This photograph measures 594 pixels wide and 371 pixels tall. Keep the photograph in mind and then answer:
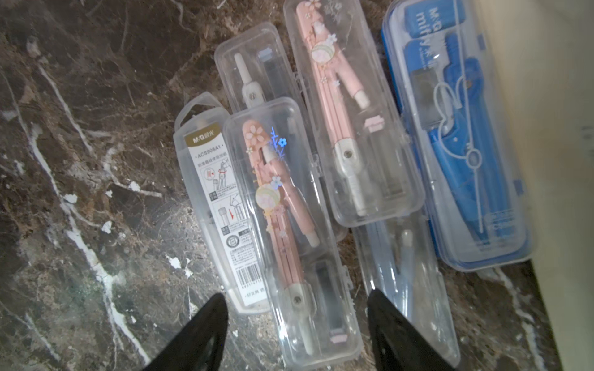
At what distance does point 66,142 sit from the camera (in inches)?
6.58

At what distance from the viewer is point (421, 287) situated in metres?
0.129

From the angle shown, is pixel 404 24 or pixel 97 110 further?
pixel 97 110

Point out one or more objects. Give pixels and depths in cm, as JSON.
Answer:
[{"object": "pink compass case", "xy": [289, 224], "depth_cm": 11.5}]

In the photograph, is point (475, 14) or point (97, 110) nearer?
point (475, 14)

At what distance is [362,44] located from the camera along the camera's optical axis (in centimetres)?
11.9

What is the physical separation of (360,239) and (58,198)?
0.241 meters

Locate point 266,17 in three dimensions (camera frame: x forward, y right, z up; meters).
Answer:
(0.147, -0.021, 0.110)

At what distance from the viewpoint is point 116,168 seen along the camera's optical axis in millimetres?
163

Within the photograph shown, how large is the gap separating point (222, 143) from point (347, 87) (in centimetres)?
8.2

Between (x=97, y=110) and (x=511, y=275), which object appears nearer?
(x=511, y=275)

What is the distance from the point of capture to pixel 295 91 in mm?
132

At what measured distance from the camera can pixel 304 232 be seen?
0.378 feet

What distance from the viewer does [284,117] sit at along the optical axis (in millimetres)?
115

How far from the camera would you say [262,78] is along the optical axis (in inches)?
5.37

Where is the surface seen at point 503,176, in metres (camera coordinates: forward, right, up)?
(0.119, 0.119, 0.004)

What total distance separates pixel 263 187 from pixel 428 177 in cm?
9.9

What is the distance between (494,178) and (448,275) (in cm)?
6.4
